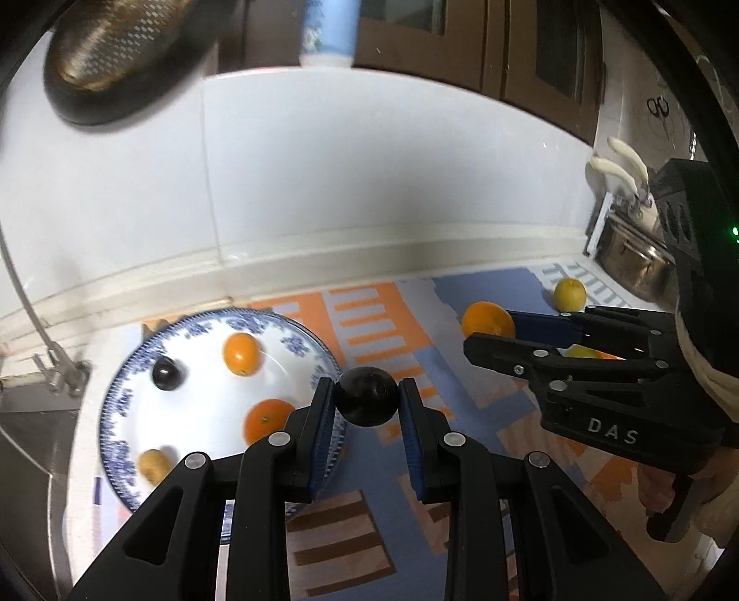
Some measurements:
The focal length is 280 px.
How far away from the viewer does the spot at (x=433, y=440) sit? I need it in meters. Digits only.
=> 0.079
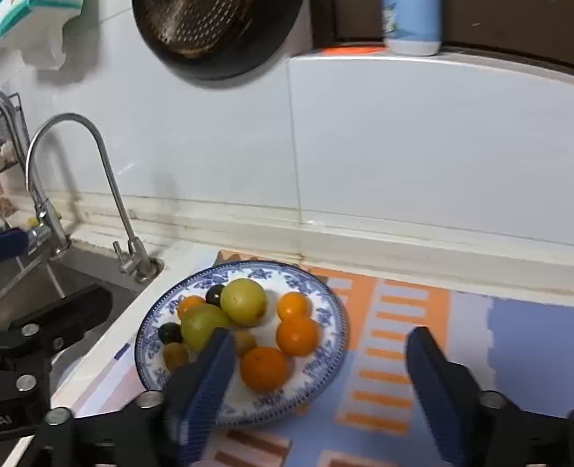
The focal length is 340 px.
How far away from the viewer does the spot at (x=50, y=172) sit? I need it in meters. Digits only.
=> 0.620
